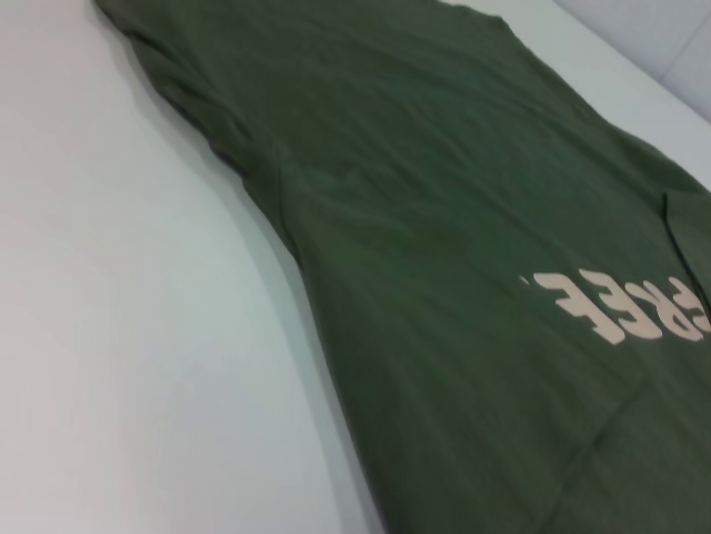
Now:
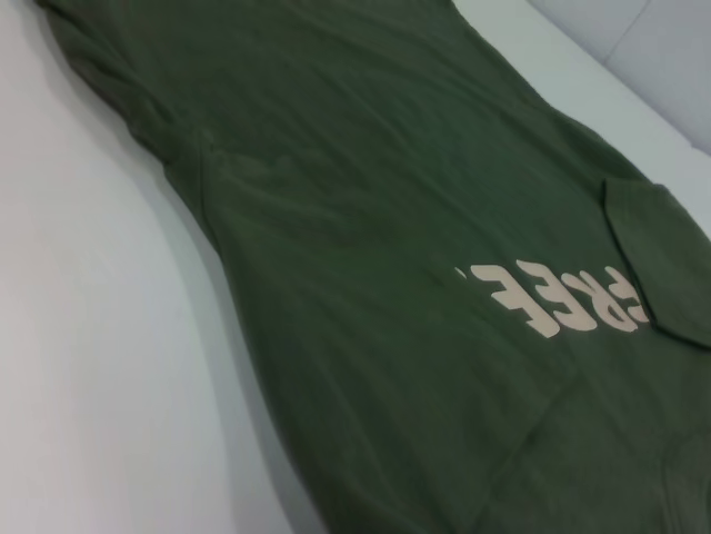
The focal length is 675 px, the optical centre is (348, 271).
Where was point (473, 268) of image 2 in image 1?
[536, 276]
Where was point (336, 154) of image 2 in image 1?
[400, 168]
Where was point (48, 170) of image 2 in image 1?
[144, 183]
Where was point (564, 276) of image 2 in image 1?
[628, 285]
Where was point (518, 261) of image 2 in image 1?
[581, 271]
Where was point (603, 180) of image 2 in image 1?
[664, 194]
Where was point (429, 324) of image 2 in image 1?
[496, 327]
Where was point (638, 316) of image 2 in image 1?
[703, 326]
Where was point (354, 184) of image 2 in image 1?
[419, 196]
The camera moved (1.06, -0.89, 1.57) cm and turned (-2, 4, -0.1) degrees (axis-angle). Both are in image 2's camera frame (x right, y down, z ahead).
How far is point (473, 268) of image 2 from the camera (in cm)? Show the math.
In image 1: (536, 276)
Lens distortion: small
Corrected for the turn = (536, 276) rotated by (2, -4, 0.1) degrees = (486, 253)
Parallax in y = 253 - 268 = -15 px
Pixels from centre = 253 - 271 = -18 px
Depth = (focal length * move down - pixels from centre * move ahead) / parallax = (675 * (-0.89) - (-18) * 1.57) / (-15) = (-600.75 - (-28.26)) / (-15) = -572.49 / (-15) = 38.2 cm
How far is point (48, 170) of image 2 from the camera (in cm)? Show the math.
In image 1: (144, 183)
Lens distortion: small
Corrected for the turn = (144, 183) rotated by (2, -4, 0.1) degrees = (90, 156)
Parallax in x = 90 - 48 = 42 px
Pixels from centre = 90 - 348 = -258 px
Depth = (focal length * move right - pixels from centre * move ahead) / parallax = (675 * 1.06 - (-258) * 1.57) / 42 = (715.5 - (-405.06)) / 42 = 1120.56 / 42 = 26.7 cm
